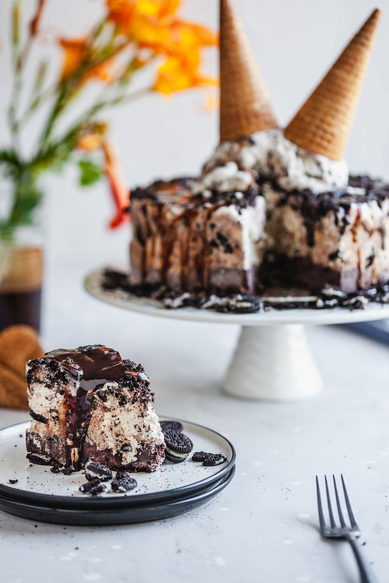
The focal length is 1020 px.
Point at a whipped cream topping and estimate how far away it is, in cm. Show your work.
Pixel: (275, 164)
Edges: (210, 158), (348, 172)
Apparent size = √((348 − 210)² + (172 − 158)²) = 139 px
Actual size ≈ 11.6 cm
Distance = focal length × actual size / apparent size = 1020 × 11.6 / 139 = 85.1 cm
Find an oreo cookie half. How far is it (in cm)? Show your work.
Pixel: (209, 458)
Edges: (192, 456), (226, 460)
Apparent size = √((226 − 192)² + (460 − 456)²) = 34 px
Actual size ≈ 2.2 cm
Distance = focal length × actual size / apparent size = 1020 × 2.2 / 34 = 66.0 cm
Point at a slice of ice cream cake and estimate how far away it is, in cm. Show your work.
Pixel: (91, 412)
Edges: (26, 375), (164, 452)
Apparent size = √((164 − 26)² + (452 − 375)²) = 158 px
Actual size ≈ 10.1 cm
Distance = focal length × actual size / apparent size = 1020 × 10.1 / 158 = 65.2 cm
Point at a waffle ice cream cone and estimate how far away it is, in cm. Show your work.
Pixel: (335, 99)
Edges: (310, 150), (378, 10)
Apparent size = √((378 − 310)² + (150 − 10)²) = 156 px
Actual size ≈ 12.7 cm
Distance = focal length × actual size / apparent size = 1020 × 12.7 / 156 = 83.0 cm
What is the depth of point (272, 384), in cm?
83.2
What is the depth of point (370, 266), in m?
0.827
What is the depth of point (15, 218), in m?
0.931
